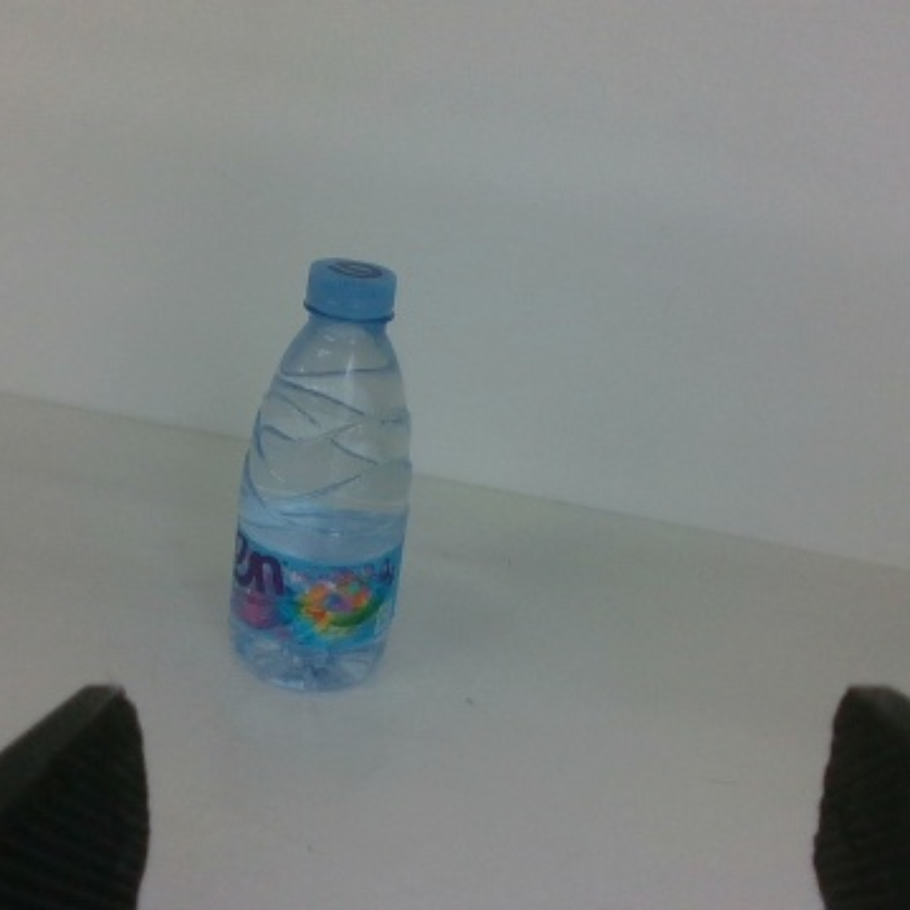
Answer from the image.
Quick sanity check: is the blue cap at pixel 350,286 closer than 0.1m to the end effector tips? No
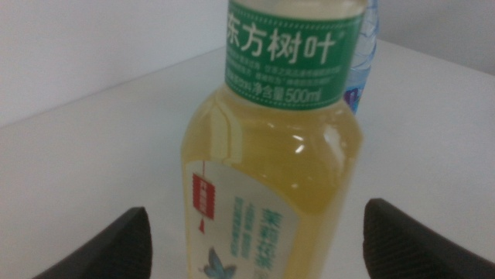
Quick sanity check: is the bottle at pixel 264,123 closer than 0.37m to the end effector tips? Yes
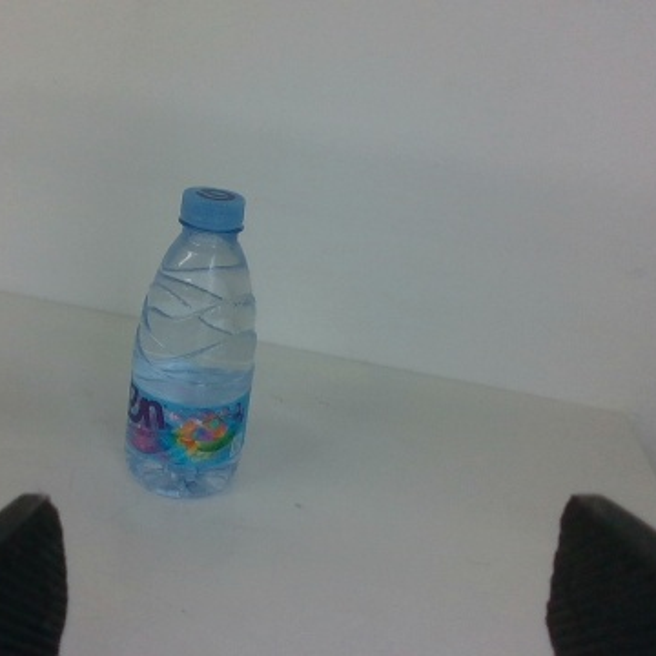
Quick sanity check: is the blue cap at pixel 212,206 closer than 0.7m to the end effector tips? Yes
